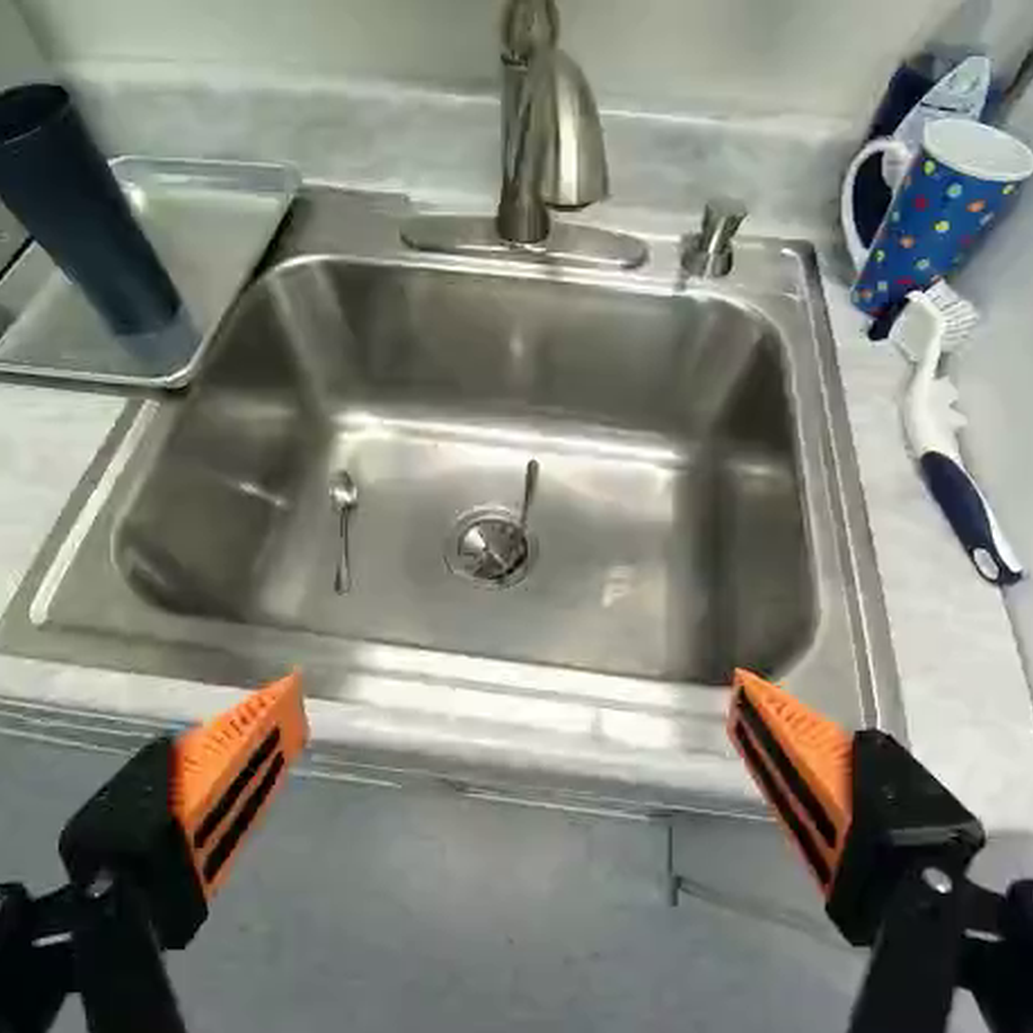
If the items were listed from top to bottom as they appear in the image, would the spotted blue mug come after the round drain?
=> no
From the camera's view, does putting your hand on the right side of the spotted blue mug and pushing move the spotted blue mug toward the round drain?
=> yes
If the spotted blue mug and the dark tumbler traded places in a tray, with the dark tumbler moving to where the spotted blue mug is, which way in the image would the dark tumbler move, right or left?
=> right
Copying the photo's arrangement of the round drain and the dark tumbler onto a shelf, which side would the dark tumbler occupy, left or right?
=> left
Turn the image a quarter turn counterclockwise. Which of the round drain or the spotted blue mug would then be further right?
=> the round drain
